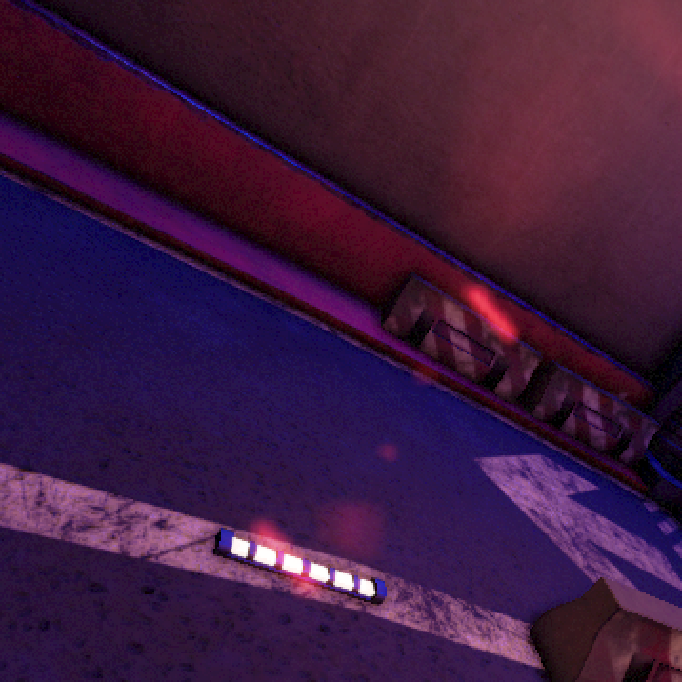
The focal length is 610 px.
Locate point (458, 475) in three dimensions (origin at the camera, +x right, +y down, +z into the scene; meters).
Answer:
(1.30, 1.50, 6.46)

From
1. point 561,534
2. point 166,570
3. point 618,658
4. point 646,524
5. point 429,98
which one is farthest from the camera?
point 429,98

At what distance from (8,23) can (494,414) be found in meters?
7.87

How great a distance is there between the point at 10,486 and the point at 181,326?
2.91 meters

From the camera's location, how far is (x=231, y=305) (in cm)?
729

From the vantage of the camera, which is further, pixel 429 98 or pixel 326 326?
pixel 429 98

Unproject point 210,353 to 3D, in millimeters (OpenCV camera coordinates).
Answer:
(-1200, 160, 5955)

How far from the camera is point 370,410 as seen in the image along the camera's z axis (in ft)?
22.1

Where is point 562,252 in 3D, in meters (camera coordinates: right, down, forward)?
(3.94, -1.50, 10.65)

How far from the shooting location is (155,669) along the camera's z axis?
9.17 ft

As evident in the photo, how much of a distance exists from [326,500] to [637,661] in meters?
2.67

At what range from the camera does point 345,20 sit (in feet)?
30.0

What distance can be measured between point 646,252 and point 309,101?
6.23m

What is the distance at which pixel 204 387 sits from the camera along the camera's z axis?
5.34m

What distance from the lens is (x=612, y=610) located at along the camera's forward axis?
3924 millimetres

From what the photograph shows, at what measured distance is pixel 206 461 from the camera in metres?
4.42

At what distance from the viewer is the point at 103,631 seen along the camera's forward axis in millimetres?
2853

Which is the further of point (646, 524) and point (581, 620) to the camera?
point (646, 524)

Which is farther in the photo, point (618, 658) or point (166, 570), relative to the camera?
point (618, 658)

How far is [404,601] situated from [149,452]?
2044mm

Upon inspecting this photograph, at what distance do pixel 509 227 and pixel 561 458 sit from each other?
13.2 ft

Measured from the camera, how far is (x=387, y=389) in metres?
7.60

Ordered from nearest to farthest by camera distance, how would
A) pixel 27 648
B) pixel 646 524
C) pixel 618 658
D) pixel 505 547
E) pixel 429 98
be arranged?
pixel 27 648 < pixel 618 658 < pixel 505 547 < pixel 646 524 < pixel 429 98
